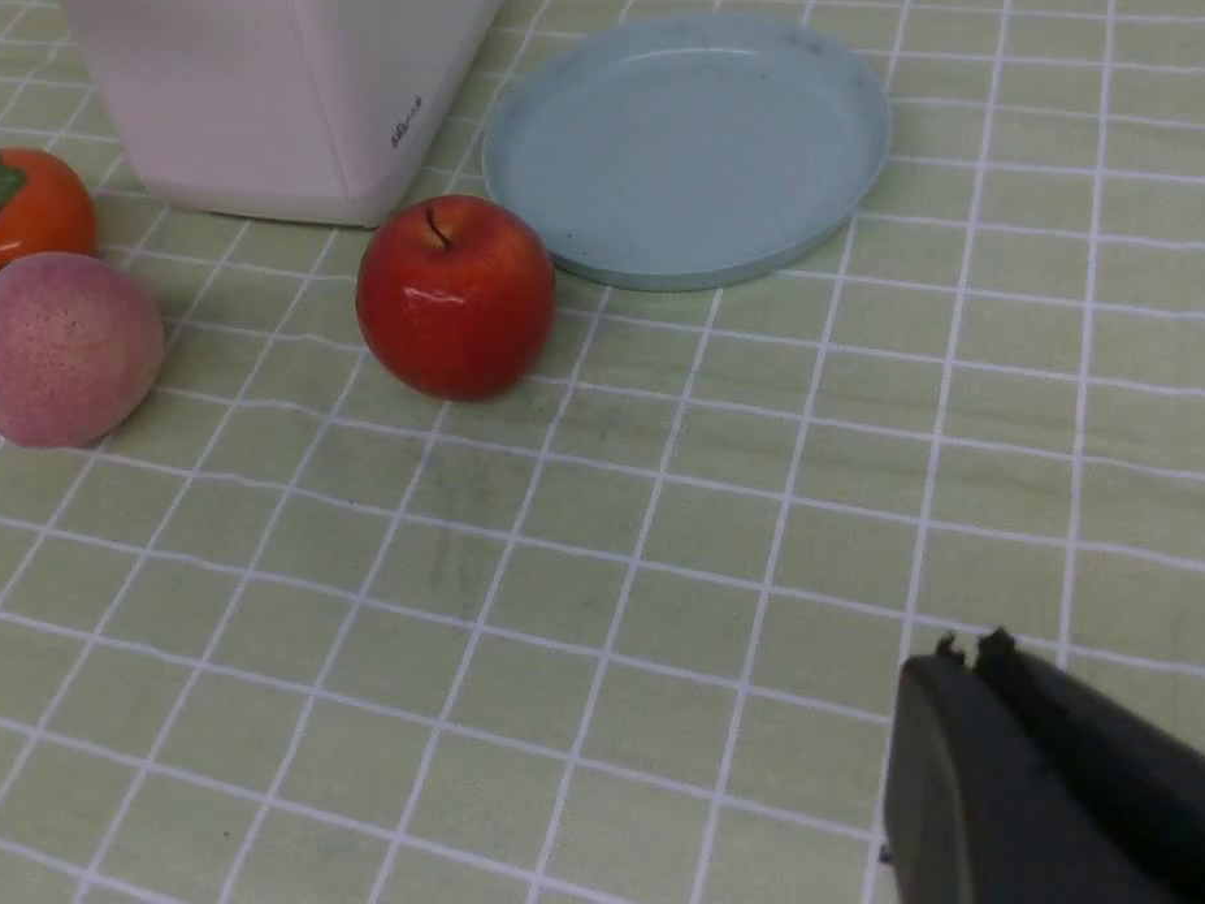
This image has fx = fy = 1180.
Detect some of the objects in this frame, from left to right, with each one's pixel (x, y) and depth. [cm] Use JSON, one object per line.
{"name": "red apple", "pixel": [455, 294], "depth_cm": 43.3}
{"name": "light blue plate", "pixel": [702, 150], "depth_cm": 54.8}

